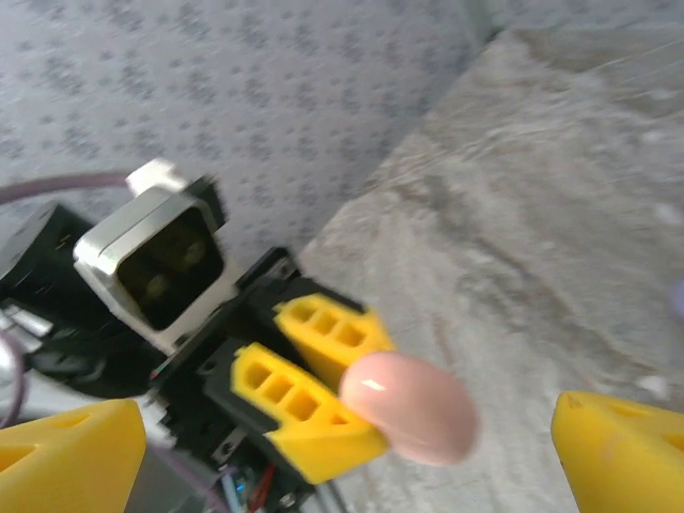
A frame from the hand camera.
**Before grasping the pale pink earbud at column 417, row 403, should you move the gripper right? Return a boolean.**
True

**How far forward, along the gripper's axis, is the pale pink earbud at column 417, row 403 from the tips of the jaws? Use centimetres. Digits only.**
3.1

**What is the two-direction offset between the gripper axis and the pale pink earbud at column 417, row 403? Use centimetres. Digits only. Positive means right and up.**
(2.3, -2.8)

